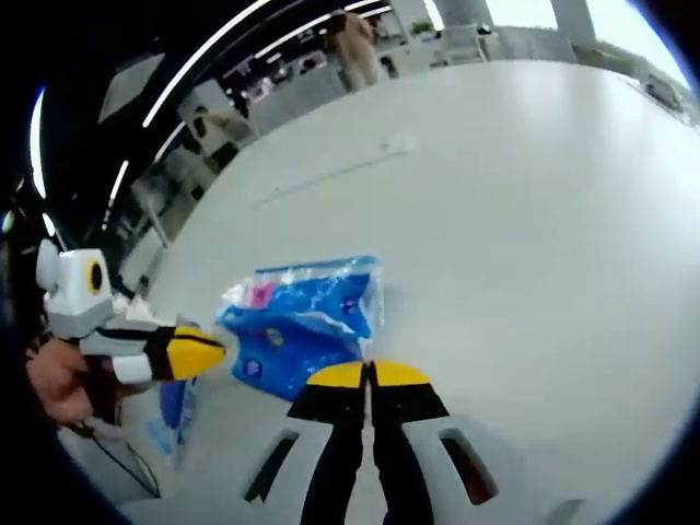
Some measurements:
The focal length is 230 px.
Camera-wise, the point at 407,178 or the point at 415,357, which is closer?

Looking at the point at 407,178 and the point at 415,357, the camera sits closer to the point at 415,357.

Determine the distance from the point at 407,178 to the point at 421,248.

Between the point at 407,178 and the point at 421,248, the distance is 101 mm.

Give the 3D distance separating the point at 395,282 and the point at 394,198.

The segment joining the point at 395,282 and the point at 394,198 has a length of 99 mm.

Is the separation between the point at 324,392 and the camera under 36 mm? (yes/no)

No

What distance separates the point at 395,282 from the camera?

The distance between the lens and the point at 395,282 is 174 mm.

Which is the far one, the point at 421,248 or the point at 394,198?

Checking the point at 421,248 against the point at 394,198, the farther from the camera turns out to be the point at 394,198.

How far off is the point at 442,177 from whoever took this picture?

The range from the camera to the point at 442,177 is 222 mm.

